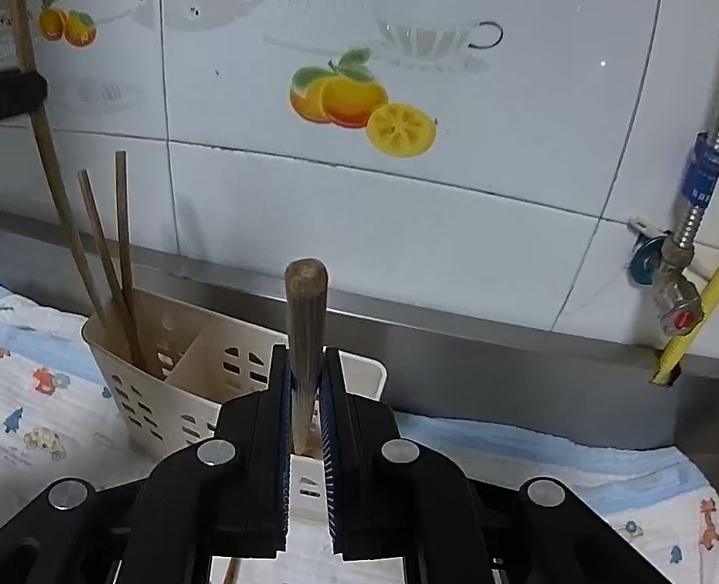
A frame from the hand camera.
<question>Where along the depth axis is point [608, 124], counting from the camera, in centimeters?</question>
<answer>about 27.0cm</answer>
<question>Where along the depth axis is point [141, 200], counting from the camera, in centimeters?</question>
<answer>about 37.5cm</answer>
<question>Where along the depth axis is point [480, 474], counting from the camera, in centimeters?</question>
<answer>about 39.4cm</answer>
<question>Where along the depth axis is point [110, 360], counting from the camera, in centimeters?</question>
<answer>about 27.6cm</answer>
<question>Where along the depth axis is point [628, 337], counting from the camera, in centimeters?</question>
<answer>about 37.2cm</answer>
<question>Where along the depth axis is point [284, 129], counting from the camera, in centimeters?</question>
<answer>about 31.4cm</answer>
